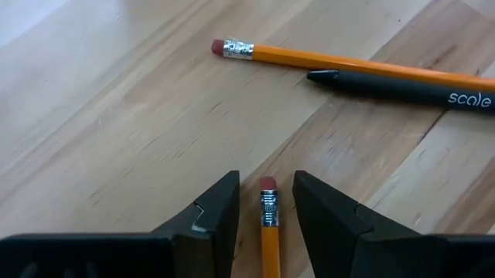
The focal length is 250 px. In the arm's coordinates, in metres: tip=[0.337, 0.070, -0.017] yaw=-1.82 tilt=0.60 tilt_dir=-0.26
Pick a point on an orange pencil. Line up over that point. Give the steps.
Orange pencil: at (269, 231)
Where the gripper would land: (272, 184)
Offset right in the picture ~ -0.002 m
Offset up in the picture ~ -0.019 m
Picture right, in the arm's axes = (cos(yaw), sin(yaw)) = (cos(-1.82), sin(-1.82)) = (-0.247, -0.969)
Picture up, in the arm's axes = (-sin(yaw), cos(yaw)) = (0.969, -0.247)
Move = offset right * picture right + offset up * picture up = -0.002 * (-0.247, -0.969) + (-0.019) * (0.969, -0.247) = (-0.018, 0.007) m
Goal = tip + move = (0.337, 0.070) + (-0.018, 0.007) = (0.319, 0.077) m
Length of the move = sqrt((-0.018)**2 + 0.007**2) = 0.019 m
Lined up to begin with (within 0.02 m)? 0.019 < 0.02, so yes
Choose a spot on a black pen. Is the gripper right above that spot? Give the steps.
Black pen: at (402, 87)
Where the gripper would land: (272, 184)
Offset right in the picture ~ 0.059 m
Offset up in the picture ~ 0.042 m
Picture right, in the arm's axes = (cos(yaw), sin(yaw)) = (cos(-1.82), sin(-1.82)) = (-0.247, -0.969)
Picture up, in the arm's axes = (-sin(yaw), cos(yaw)) = (0.969, -0.247)
Move = offset right * picture right + offset up * picture up = 0.059 * (-0.247, -0.969) + 0.042 * (0.969, -0.247) = (0.026, -0.068) m
Goal = tip + move = (0.337, 0.070) + (0.026, -0.068) = (0.363, 0.002) m
Length of the move = sqrt(0.026**2 + (-0.068)**2) = 0.073 m
Lined up (within 0.02 m)? 0.073 >= 0.02, so no
